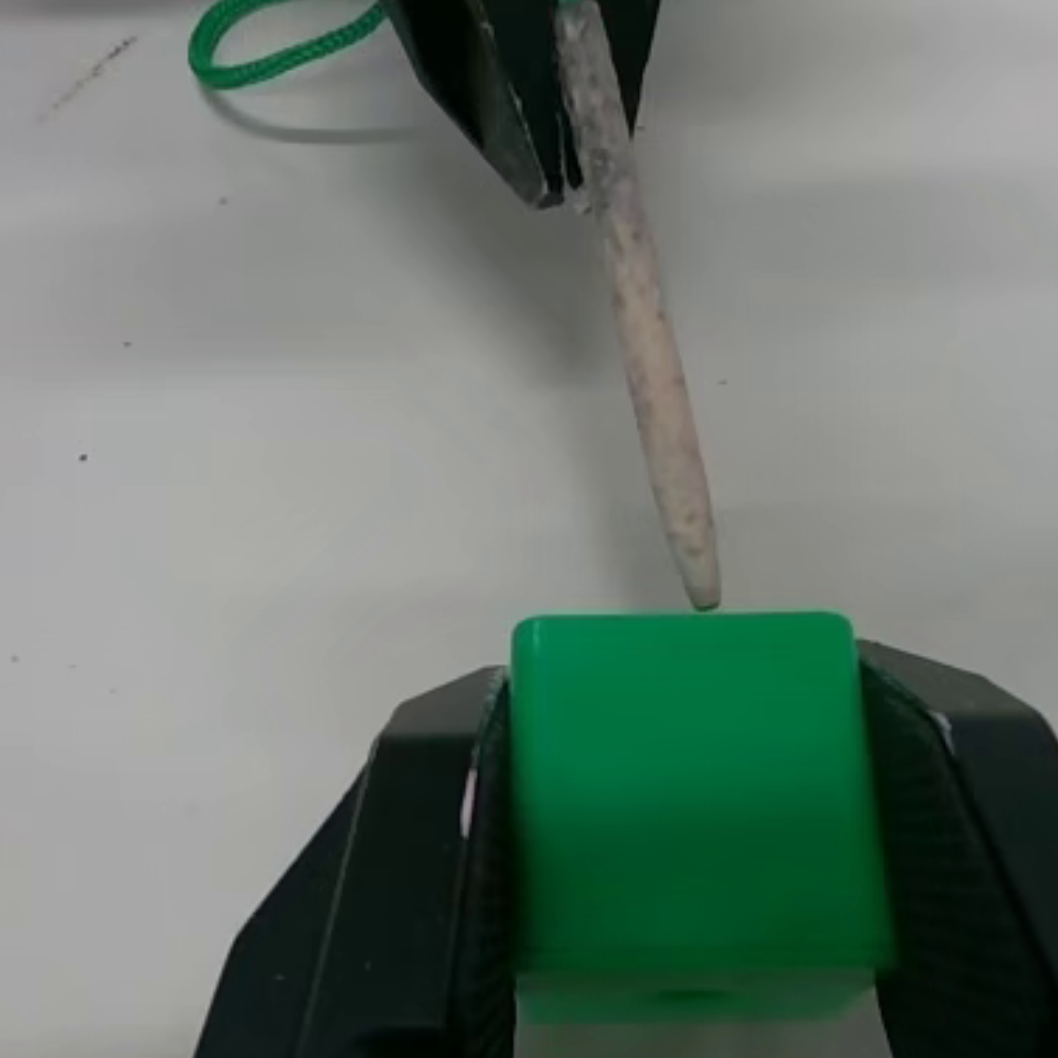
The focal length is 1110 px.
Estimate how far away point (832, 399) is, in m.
0.129
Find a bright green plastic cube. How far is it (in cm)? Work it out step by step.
Pixel: (697, 843)
Endpoints: (516, 820), (875, 811)
Span in pixels = sqrt((875 - 516)^2 + (820 - 811)^2) = 359 px
True span: about 2.6 cm
Depth = focal length * true span / span in pixels = 1110 * 2.6 / 359 = 8.0 cm
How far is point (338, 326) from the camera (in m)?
0.130
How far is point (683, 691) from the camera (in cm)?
8.2
